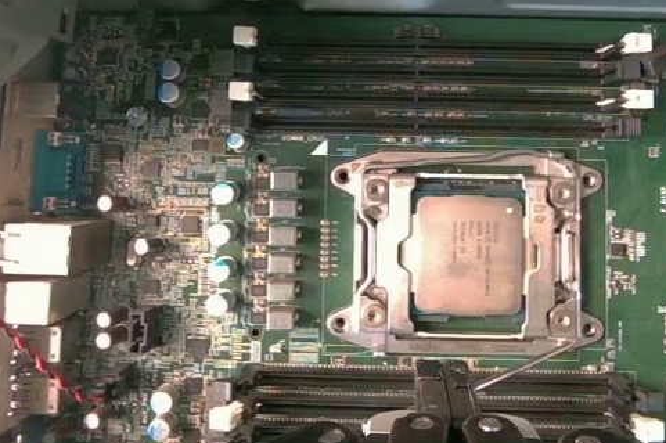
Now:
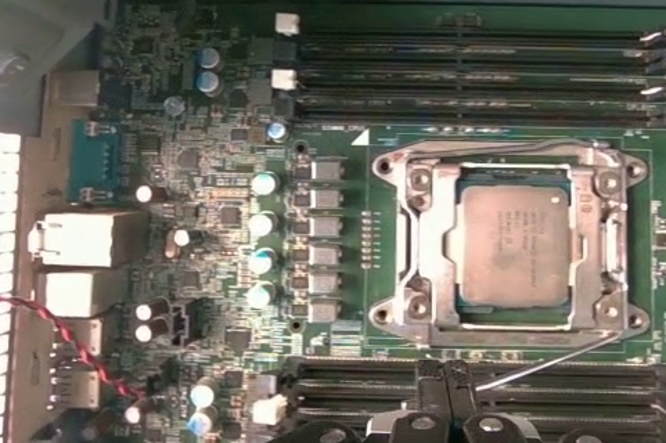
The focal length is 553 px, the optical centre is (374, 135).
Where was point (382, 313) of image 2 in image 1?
[340, 321]
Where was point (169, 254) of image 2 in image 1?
[131, 262]
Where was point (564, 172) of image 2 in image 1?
[519, 182]
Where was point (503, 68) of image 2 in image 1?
[460, 79]
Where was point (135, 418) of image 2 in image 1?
[94, 424]
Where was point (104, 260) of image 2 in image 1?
[62, 270]
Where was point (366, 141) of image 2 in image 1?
[324, 151]
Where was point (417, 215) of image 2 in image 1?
[374, 224]
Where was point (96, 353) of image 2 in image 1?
[55, 360]
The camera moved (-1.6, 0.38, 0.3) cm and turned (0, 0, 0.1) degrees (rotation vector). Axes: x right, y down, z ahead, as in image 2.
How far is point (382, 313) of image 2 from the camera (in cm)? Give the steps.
In image 1: (340, 321)
Lens distortion: small
Corrected for the turn = (340, 321) rotated by (0, 0, -0.1) degrees = (340, 321)
Parallax in x = 340 − 382 = -42 px
Pixels from centre = 340 − 374 = -34 px
Depth = (focal length × move right − pixels from centre × move ahead) / parallax = (553 × (-1.6) − (-34) × 0.3) / (-42) = (-884.8 − (-10.2)) / (-42) = -874.6 / (-42) = 20.8 cm
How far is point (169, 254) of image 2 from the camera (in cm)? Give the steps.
In image 1: (131, 262)
Lens distortion: small
Corrected for the turn = (131, 262) rotated by (0, 0, -0.1) degrees = (131, 262)
Parallax in x = 131 − 169 = -38 px
Pixels from centre = 131 − 374 = -243 px
Depth = (focal length × move right − pixels from centre × move ahead) / parallax = (553 × (-1.6) − (-243) × 0.3) / (-38) = (-884.8 − (-72.9)) / (-38) = -811.9 / (-38) = 21.4 cm
